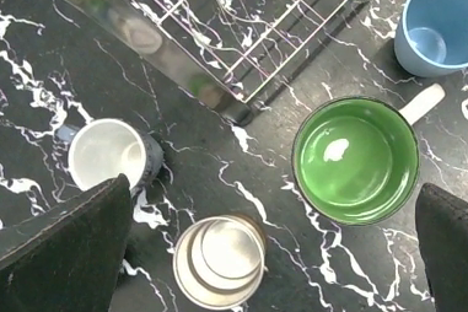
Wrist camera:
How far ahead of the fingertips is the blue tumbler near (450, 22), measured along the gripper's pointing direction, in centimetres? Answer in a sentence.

The fingertips would draw even with the blue tumbler near (450, 22) after a forward move of 28.6 cm.

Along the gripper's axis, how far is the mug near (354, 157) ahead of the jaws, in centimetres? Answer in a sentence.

Along where the gripper points, the separation between its tips and the mug near (354, 157) is 18.4 cm.

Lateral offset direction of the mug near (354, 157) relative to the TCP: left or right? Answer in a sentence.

In this image, the mug near (354, 157) sits on the gripper's right.

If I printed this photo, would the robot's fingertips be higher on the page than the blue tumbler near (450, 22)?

No.

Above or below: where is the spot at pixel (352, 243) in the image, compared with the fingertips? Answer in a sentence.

In the image, the spot at pixel (352, 243) is below the fingertips.

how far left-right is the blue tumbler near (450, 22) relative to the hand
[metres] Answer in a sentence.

The lateral offset of the blue tumbler near (450, 22) from the gripper fingertips is 0.163 m to the right.

